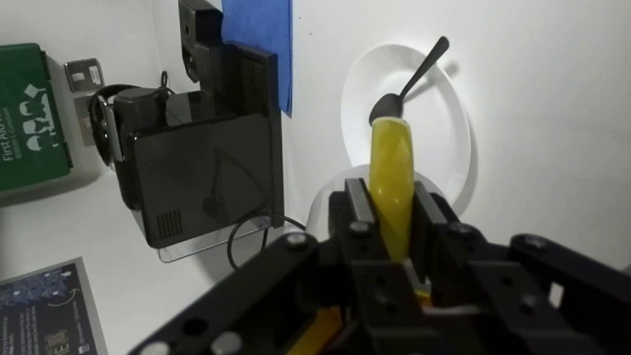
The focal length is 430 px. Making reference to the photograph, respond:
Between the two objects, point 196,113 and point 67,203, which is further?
point 67,203

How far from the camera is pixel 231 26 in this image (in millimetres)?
758

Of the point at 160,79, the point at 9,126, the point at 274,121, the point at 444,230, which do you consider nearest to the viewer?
the point at 444,230

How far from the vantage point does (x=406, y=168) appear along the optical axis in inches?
6.21

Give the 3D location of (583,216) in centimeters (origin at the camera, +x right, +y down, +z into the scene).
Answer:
(20.1, 2.9, 33.7)

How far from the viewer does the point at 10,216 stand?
42.03 inches

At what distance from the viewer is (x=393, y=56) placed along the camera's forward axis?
17.23 inches

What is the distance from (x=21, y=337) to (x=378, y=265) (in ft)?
2.820

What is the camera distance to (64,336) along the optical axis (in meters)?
0.746

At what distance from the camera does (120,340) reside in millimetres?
742

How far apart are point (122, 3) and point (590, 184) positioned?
117.4 cm

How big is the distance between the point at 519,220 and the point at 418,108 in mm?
140

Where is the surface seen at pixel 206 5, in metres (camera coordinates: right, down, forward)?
(-0.203, -0.321, 0.787)

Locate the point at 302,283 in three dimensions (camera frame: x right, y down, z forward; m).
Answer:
(-0.004, 0.028, 0.116)

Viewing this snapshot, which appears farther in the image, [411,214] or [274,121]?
[274,121]

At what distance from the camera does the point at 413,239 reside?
0.156 m

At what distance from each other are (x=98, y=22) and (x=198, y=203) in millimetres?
741

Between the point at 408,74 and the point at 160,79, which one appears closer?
the point at 408,74

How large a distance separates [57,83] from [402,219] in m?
1.214

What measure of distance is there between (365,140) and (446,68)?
0.467 feet

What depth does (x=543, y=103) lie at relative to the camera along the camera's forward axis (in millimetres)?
337

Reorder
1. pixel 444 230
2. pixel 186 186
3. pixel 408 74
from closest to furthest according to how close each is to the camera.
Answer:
1. pixel 444 230
2. pixel 408 74
3. pixel 186 186

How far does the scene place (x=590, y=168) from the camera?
322 mm
